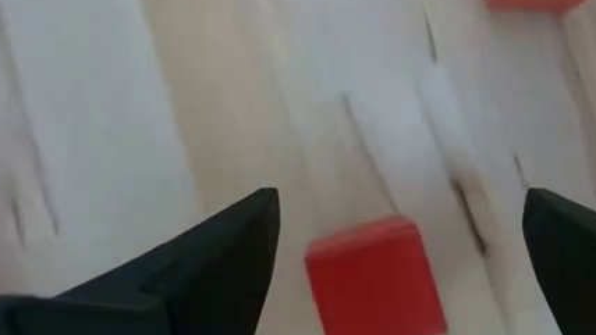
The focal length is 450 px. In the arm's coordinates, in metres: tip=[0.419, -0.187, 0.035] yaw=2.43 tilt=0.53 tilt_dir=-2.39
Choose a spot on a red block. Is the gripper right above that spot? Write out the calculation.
Red block: pixel (376, 298)
Going straight down, the gripper lands at: (389, 208)
Gap right in the picture ≈ -0.006 m
Gap up in the picture ≈ -0.022 m
Picture right, in the arm's axes = (cos(yaw), sin(yaw)) = (cos(2.43), sin(2.43)) = (-0.757, 0.653)
Picture up, in the arm's axes = (-sin(yaw), cos(yaw)) = (-0.653, -0.757)
Move = gap right × picture right + gap up × picture up = -0.006 × (-0.757, 0.653) + (-0.022) × (-0.653, -0.757) = (0.019, 0.013) m
Goal = tip + move = (0.419, -0.187) + (0.019, 0.013) = (0.438, -0.174) m
Length of the move = √(0.019² + 0.013²) = 0.023 m
Lined up (within 0.02 m)? 0.023 ≥ 0.02, so no
